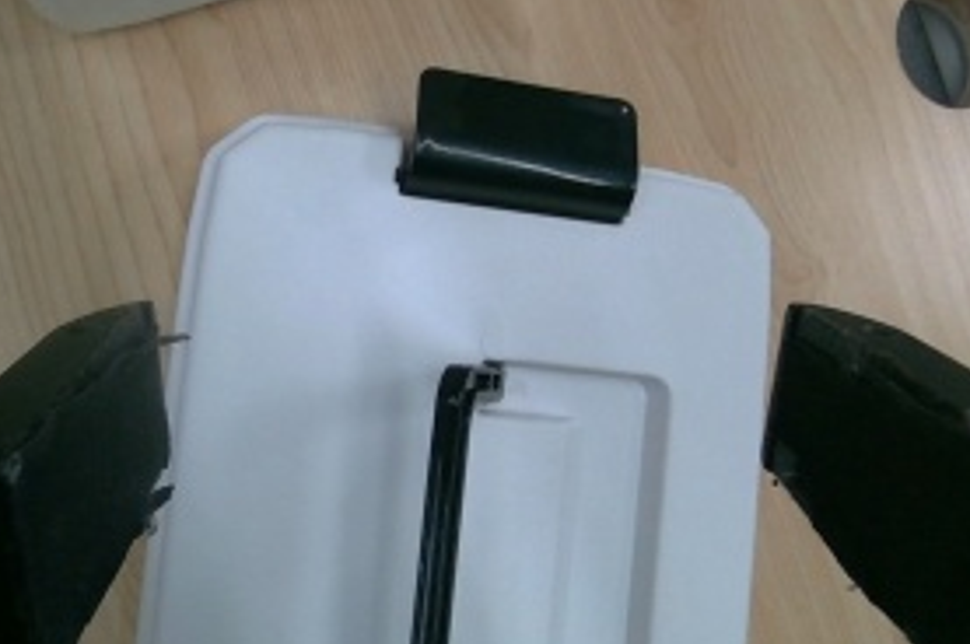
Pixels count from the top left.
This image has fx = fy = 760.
Width across the black clip at (520, 145), please. [inches] Digits only.
1.4
What does the black clip at (520, 145) measure lengthwise in inches? Digits only.
2.5
how far the black clip at (520, 145) from the black handle at (442, 540)
[inches] Digits only.
4.2
